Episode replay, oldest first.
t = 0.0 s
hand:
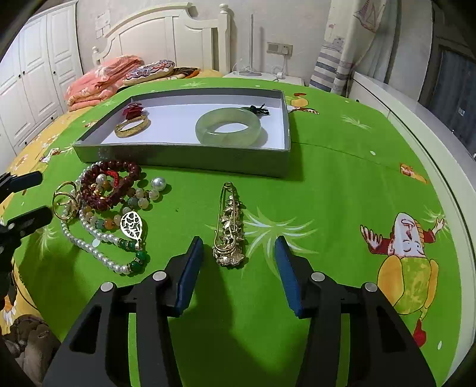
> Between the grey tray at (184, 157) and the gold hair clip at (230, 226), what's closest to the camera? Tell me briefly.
Going with the gold hair clip.
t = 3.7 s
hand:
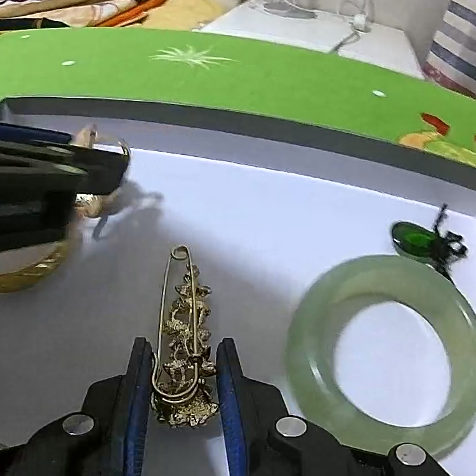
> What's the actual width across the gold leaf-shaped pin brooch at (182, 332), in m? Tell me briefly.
About 0.018 m.
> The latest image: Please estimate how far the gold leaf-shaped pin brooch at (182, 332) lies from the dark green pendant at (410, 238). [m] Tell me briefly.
The distance is about 0.113 m.
